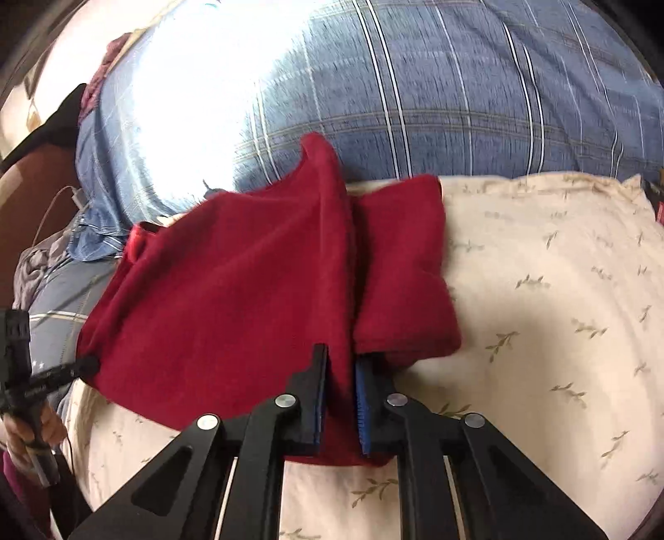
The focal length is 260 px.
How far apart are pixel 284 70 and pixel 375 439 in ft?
1.081

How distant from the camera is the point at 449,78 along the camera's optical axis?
0.557 feet

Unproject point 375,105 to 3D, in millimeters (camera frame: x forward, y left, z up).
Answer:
(212, -42, 181)

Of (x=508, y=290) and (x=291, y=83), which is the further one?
(x=291, y=83)

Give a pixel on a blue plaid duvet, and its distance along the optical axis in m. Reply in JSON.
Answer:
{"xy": [457, 96], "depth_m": 0.178}

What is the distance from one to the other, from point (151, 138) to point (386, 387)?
1.558 ft

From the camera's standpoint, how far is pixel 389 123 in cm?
22.0

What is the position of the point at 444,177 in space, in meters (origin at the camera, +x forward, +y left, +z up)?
(0.239, -0.118, 0.112)

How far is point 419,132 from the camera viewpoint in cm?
21.5

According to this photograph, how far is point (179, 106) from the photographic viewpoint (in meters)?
0.253

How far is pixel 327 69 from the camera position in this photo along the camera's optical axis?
201 mm

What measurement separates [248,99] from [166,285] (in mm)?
235

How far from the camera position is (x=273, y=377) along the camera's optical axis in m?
0.129

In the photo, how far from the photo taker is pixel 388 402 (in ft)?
0.237

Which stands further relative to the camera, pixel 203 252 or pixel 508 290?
pixel 203 252

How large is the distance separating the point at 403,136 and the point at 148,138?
15.93 inches

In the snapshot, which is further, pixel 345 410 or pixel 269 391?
pixel 269 391

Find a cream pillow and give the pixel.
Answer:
[560,291]

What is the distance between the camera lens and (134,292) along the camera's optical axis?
181 mm
